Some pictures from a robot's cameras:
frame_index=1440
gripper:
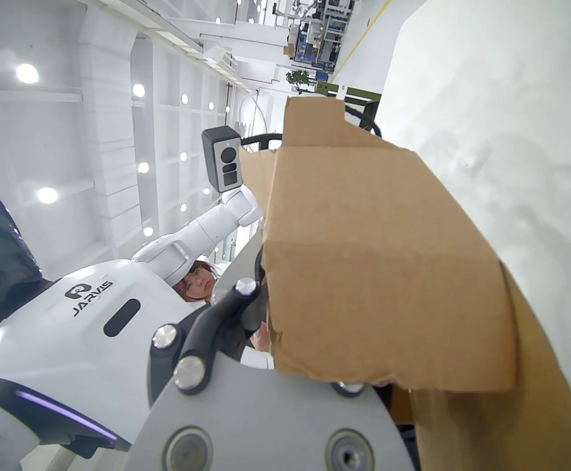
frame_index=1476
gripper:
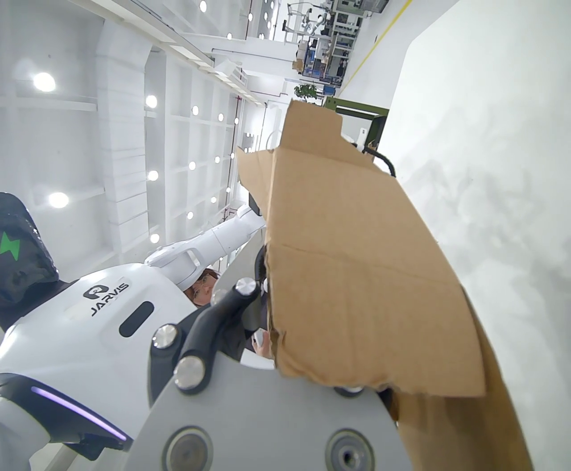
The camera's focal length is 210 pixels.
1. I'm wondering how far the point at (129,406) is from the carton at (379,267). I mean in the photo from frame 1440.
0.39 m
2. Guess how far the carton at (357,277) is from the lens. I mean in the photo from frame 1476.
0.09 m
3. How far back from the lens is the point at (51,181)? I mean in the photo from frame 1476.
3.19 m
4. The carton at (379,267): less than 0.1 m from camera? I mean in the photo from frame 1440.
yes
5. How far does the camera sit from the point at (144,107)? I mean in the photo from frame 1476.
4.28 m
